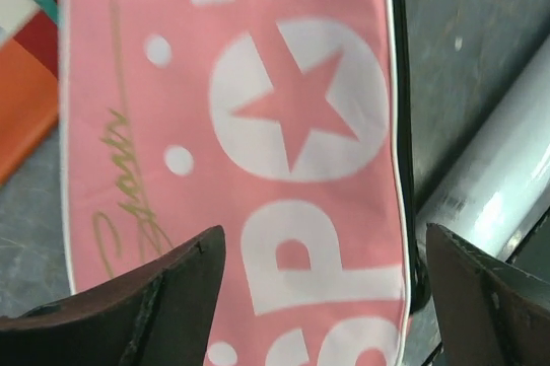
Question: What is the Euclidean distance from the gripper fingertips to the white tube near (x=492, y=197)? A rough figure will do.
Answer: 170 millimetres

